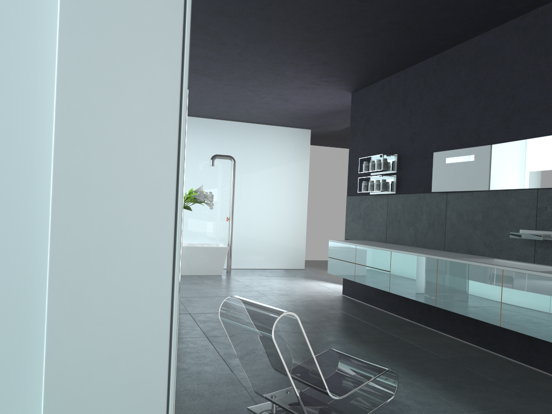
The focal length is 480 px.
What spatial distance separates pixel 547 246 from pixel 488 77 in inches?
85.3

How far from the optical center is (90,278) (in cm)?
149

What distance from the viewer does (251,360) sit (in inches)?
132

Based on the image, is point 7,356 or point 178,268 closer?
point 7,356

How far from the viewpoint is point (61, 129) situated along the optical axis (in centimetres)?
145

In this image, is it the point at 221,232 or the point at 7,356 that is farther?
the point at 221,232

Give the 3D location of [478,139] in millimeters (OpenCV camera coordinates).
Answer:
(2472, -951, 5821)

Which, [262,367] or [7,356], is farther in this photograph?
[262,367]

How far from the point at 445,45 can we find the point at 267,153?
22.0 feet

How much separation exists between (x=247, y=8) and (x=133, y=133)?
4.42 metres

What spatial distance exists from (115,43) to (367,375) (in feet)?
9.64

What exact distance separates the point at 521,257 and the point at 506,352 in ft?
3.55

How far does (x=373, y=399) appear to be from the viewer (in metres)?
3.66

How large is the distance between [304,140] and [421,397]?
952cm

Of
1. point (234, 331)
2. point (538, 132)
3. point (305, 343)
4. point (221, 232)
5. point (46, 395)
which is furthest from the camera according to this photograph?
point (221, 232)

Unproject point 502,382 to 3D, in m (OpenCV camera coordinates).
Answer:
(2.11, 1.54, 4.47)

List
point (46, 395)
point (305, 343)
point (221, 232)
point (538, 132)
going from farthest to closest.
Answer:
point (221, 232) → point (538, 132) → point (305, 343) → point (46, 395)

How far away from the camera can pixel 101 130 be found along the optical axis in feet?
4.88

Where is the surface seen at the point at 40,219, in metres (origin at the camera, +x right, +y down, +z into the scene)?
(-0.61, 0.01, 1.25)

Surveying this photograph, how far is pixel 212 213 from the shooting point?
12050mm

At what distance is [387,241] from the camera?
299 inches

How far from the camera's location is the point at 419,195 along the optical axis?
22.5ft

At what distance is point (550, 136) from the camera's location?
190 inches
